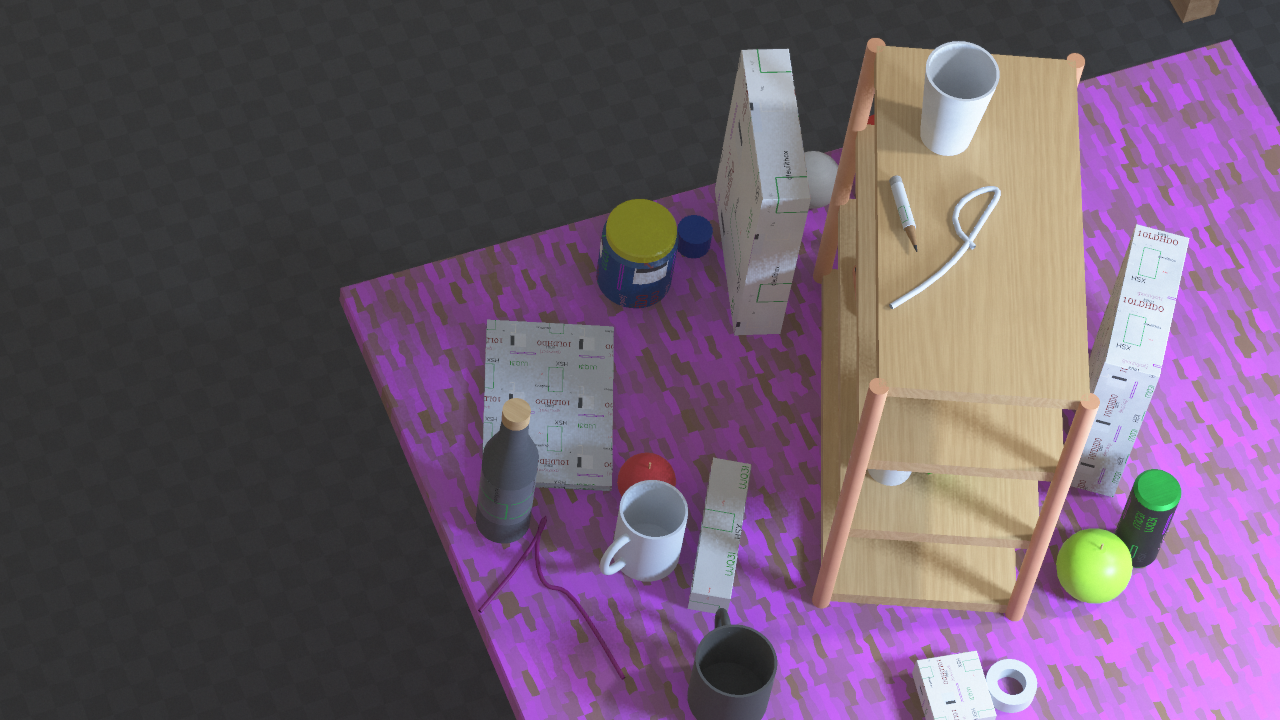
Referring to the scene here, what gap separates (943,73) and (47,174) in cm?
165.3

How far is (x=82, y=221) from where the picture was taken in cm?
526.4

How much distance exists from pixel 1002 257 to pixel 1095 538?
41.9 cm

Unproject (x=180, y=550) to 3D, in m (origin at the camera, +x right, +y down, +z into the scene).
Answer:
(-0.584, 0.242, 5.011)

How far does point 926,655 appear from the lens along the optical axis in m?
4.29

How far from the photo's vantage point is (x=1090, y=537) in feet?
14.14

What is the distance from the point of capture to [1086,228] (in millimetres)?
4621

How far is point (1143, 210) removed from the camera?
4642 millimetres

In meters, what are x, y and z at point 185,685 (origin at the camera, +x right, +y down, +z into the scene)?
(-0.566, 0.405, 4.909)

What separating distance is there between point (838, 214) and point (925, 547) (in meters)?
0.39

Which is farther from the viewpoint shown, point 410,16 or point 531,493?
point 410,16

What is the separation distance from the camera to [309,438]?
5.12 m

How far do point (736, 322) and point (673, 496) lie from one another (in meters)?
0.28

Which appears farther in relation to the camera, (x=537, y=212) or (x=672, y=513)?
(x=537, y=212)

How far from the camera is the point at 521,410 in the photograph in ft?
13.59

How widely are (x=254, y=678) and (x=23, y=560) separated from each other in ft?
1.10

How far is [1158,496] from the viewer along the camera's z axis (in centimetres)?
427.4

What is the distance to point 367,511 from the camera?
16.623 feet

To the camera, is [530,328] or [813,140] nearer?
[530,328]

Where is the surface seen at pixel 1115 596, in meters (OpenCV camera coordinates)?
(0.521, 0.259, 4.318)

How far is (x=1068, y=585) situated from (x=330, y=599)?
3.607ft
